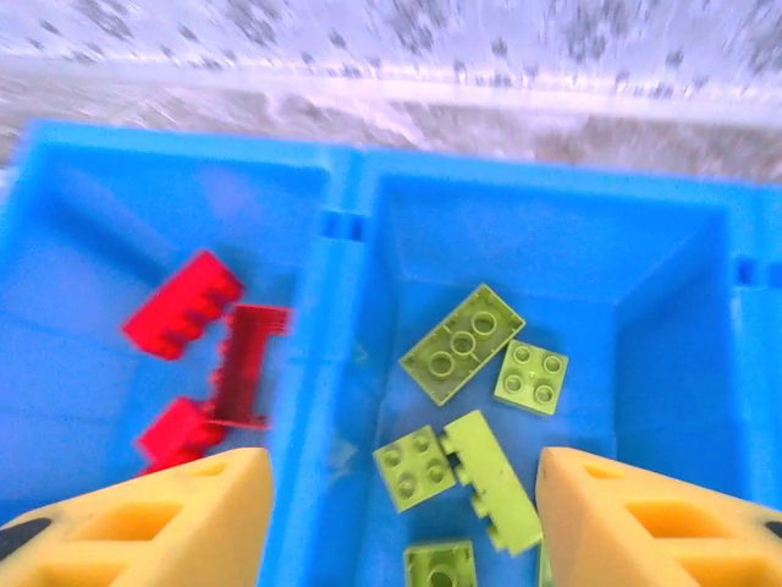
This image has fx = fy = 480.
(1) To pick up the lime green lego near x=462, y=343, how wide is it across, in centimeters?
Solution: 3.2 cm
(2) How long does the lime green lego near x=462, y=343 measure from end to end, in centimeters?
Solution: 6.3 cm
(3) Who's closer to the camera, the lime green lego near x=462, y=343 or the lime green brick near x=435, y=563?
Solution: The lime green brick
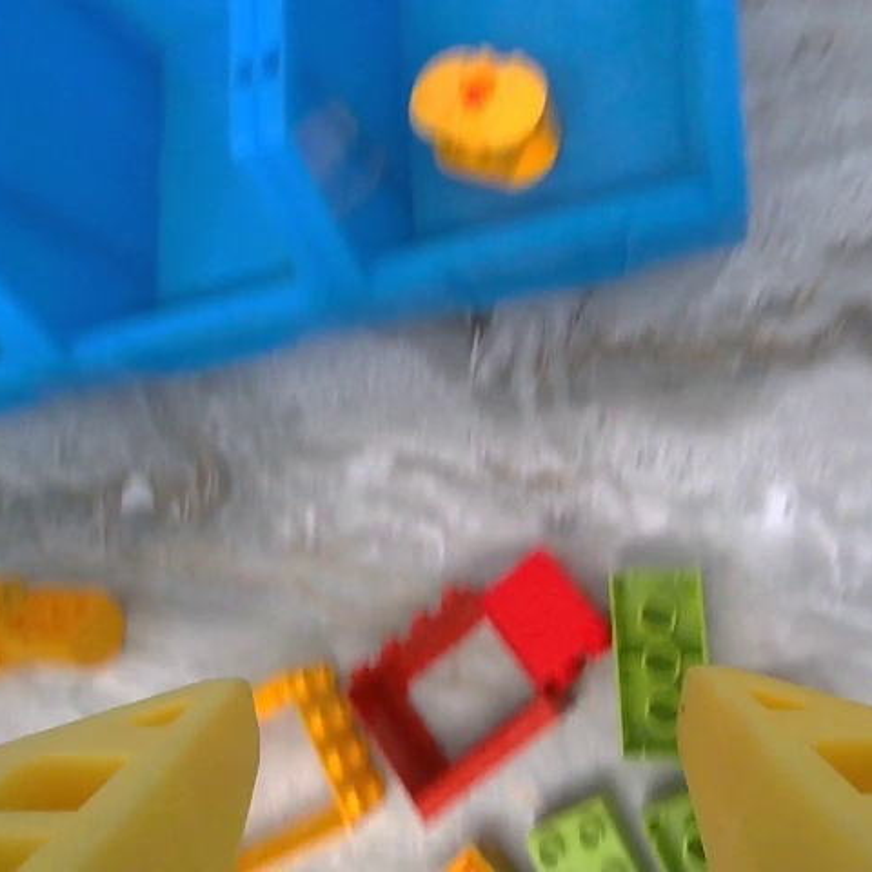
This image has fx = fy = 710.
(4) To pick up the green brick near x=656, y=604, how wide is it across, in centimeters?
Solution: 3.1 cm
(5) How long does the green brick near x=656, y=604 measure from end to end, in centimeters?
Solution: 6.2 cm
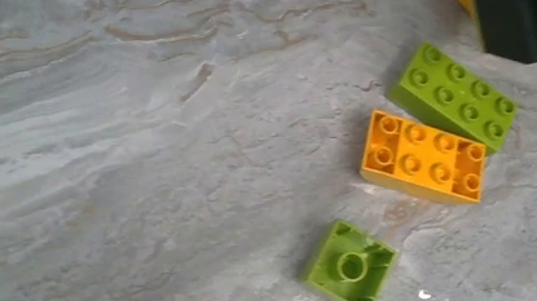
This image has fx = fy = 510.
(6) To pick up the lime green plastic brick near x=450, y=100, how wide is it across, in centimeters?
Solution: 3.4 cm
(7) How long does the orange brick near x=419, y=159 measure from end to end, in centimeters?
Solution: 5.9 cm
